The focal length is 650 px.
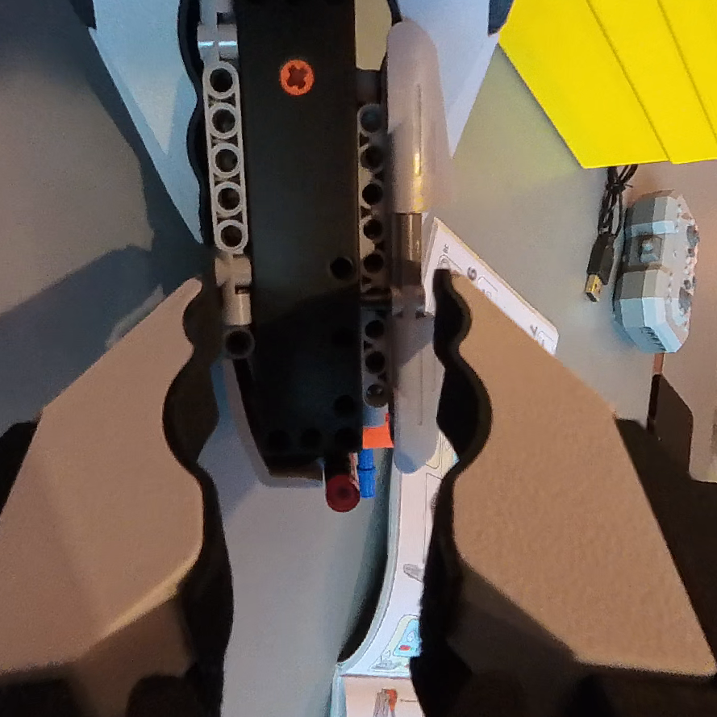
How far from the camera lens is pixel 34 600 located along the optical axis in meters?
0.07

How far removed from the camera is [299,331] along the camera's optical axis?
143 mm

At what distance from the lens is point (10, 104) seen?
0.484 feet

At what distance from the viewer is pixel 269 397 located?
0.480 feet

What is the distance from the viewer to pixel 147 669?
0.07 metres

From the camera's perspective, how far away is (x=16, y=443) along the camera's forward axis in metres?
0.09

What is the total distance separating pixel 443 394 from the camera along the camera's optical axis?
0.11 m

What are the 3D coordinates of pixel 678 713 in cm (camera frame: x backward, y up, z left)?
(-6.1, -3.2, -2.9)

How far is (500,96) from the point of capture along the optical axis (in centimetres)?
32.5

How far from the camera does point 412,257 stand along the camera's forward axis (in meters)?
0.14
